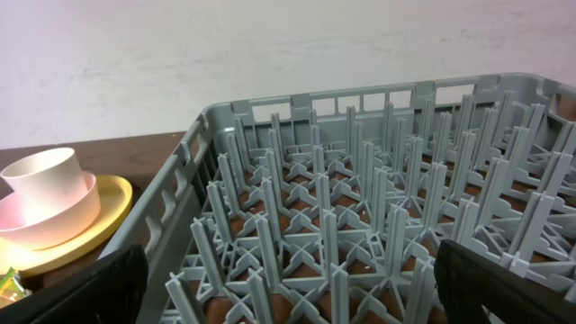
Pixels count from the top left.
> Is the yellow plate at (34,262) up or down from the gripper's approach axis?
down
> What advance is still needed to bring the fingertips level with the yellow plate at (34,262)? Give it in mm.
177 mm
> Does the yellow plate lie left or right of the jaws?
left
